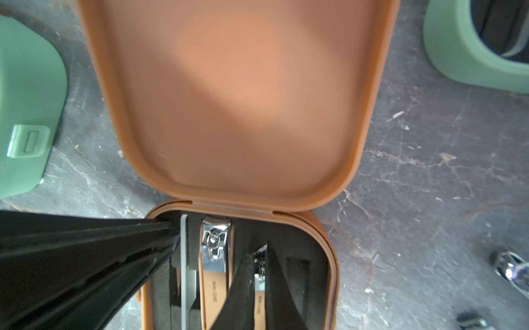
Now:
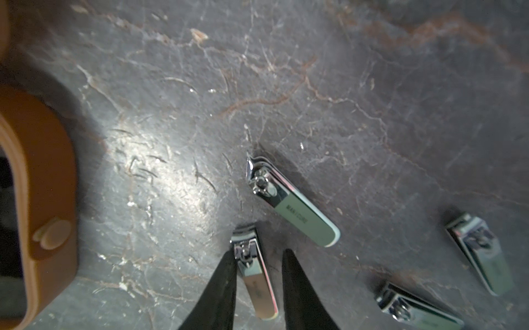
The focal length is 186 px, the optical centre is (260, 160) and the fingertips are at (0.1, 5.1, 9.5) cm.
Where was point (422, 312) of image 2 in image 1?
out of view
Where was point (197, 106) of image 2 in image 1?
[441, 210]
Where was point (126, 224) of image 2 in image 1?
[362, 307]
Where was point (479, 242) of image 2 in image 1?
out of view
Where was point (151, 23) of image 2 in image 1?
[406, 152]
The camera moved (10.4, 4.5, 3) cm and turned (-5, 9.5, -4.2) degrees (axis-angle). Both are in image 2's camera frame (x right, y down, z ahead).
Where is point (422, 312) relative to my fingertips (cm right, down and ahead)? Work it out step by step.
Match in image 1: out of view, so can't triangulate
Depth ≈ 9.5 cm
Right of the camera ≈ 8.3 cm
Down from the camera ≈ 7.3 cm
Offset = (right, down, depth) - fingertips = (8.3, 7.3, 9.5) - (0.1, 5.1, 9.5) = (8.2, 2.2, 0.0) cm
Between the fingers? no
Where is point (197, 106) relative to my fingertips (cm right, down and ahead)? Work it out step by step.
Match in image 1: (441, 210)
Lens distortion: small
Corrected for the turn = (441, 210) rotated by (5, -9.5, 4.2) degrees = (383, 198)
Parallax in x = 383 - 197 = 186 px
Pixels from centre = 383 - 260 = 123 px
Depth = (focal length × move right - pixels from centre × move ahead) / parallax = (186 × 10.4 - 123 × 3) / 186 = (1934.4 - 369) / 186 = 1565.4 / 186 = 8.4 cm
Right of the camera = (x - centre x) × depth / focal length = (197 - 260) × 8.4 / 186 = -2.8 cm
Down from the camera = (y - centre y) × depth / focal length = (106 - 160) × 8.4 / 186 = -2.4 cm
Offset = (right, down, depth) - fingertips = (-2.8, -2.4, 8.4) - (0.1, 5.1, 9.5) = (-2.9, -7.5, -1.1) cm
Between the fingers? no
